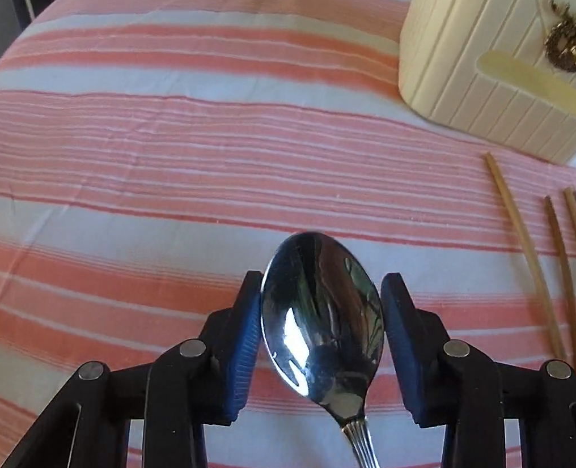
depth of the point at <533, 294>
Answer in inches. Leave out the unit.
6.1
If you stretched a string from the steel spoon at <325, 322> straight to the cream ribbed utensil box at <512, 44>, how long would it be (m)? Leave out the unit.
0.172
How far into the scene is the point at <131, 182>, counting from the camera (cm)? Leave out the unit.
16.6
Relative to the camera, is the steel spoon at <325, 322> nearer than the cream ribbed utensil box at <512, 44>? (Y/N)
Y
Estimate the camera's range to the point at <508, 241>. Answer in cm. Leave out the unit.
16.9
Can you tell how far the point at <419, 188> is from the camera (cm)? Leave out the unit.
17.9
